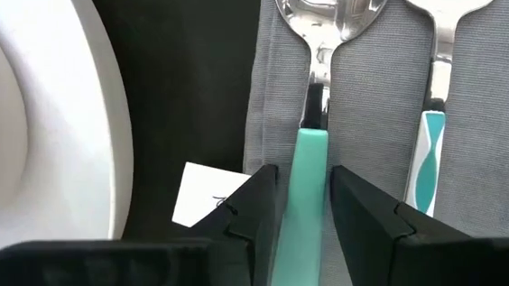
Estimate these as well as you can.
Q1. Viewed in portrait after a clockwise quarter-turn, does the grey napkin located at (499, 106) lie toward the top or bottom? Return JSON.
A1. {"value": "bottom"}

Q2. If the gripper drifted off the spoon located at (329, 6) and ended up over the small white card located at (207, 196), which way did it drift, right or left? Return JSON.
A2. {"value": "left"}

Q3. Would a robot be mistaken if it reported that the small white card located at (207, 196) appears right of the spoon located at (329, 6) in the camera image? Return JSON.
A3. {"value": "yes"}

